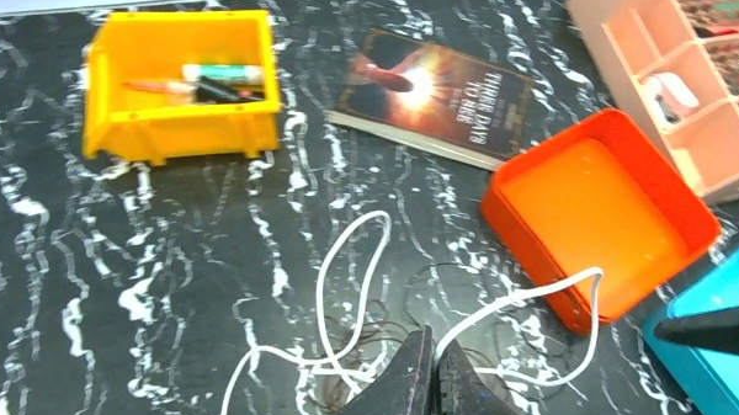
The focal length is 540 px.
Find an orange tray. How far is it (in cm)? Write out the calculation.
Location: (595, 211)
Endpoints: (541, 143), (654, 288)
Apparent size = sqrt((654 - 541)^2 + (288 - 143)^2) = 184 px
Real size: about 19.6 cm
Depth = focal length * real size / apparent size = 540 * 19.6 / 184 = 57.5 cm
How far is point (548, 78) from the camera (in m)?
0.651
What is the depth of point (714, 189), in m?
0.570
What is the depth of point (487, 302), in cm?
53.5
